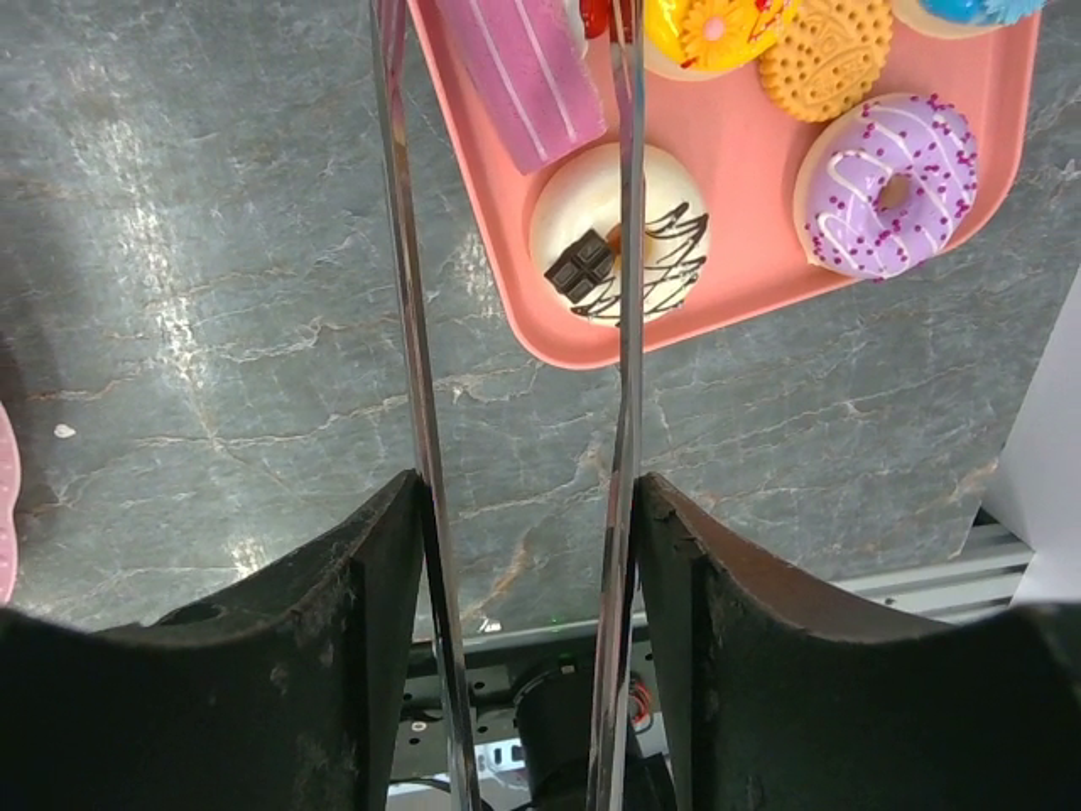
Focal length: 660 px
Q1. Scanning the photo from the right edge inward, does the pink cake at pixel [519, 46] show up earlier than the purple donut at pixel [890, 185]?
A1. no

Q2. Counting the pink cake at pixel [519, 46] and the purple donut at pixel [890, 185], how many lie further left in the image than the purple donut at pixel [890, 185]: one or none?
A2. one

